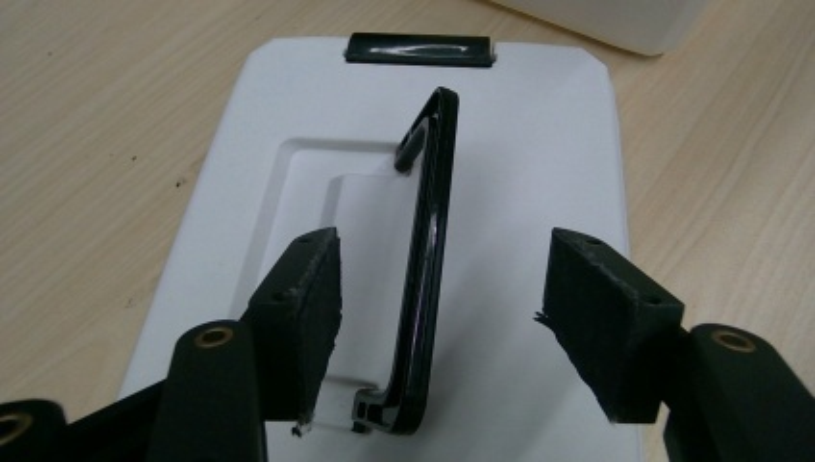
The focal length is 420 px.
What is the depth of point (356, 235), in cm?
16.3
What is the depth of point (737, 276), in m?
0.17
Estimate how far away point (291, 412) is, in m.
0.07
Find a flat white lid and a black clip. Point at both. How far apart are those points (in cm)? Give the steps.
Flat white lid: pixel (539, 145), depth: about 17.1 cm
Black clip: pixel (419, 49), depth: about 19.0 cm
Difference across the image: about 6.8 cm
Depth difference = 19.0 - 17.1 = 1.9 cm
Distance = sqrt(difference across the image^2 + depth difference^2) = sqrt(6.8^2 + 1.9^2) = 7.1 cm
